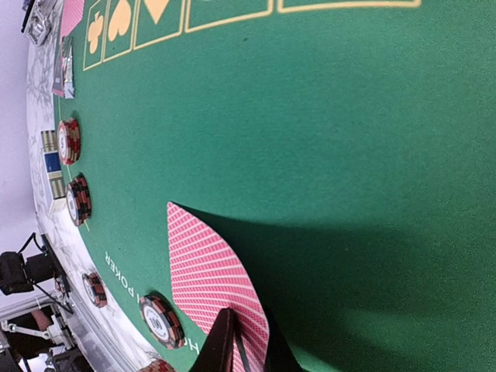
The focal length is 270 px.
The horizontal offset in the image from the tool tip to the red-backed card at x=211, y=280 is 0.5 inches to the left.
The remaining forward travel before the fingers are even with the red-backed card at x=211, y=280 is 0.6 inches.
